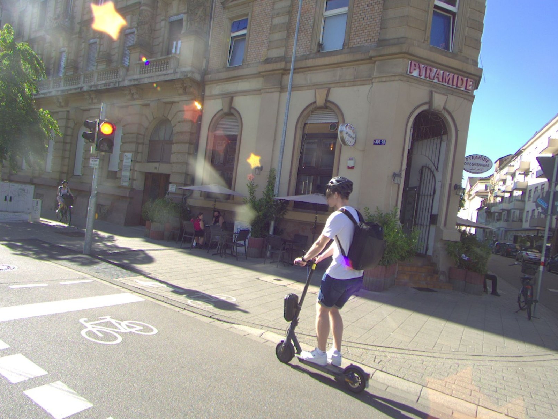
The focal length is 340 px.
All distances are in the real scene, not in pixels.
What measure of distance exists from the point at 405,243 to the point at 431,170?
310 cm

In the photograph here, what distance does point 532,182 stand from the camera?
45.4 metres

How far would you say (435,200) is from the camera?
10.6 meters

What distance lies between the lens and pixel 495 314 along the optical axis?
756 cm

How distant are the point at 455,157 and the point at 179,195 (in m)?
10.3

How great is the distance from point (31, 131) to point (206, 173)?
7.89 m

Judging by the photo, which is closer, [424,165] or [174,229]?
[424,165]

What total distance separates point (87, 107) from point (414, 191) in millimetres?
16897

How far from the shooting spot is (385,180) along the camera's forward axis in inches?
383

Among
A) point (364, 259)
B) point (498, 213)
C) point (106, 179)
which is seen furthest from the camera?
point (498, 213)

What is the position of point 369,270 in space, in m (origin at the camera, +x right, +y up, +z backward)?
(0.80, -0.52, -3.03)

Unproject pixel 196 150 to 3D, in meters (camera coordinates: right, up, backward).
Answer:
(-3.33, 2.29, -14.02)

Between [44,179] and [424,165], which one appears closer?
[424,165]

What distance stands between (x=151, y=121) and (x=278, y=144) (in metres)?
7.18

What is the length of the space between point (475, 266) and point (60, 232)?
1345 centimetres

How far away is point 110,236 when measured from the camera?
12403mm

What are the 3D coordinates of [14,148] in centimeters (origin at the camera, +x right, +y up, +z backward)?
(-1030, 226, -1368)

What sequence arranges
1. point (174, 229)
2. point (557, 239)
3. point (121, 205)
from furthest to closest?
1. point (557, 239)
2. point (121, 205)
3. point (174, 229)

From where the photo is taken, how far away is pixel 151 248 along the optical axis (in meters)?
10.6

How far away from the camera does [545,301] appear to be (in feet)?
36.1

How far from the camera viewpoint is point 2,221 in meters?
13.1

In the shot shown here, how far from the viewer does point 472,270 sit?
32.7ft

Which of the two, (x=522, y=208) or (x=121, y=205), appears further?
(x=522, y=208)
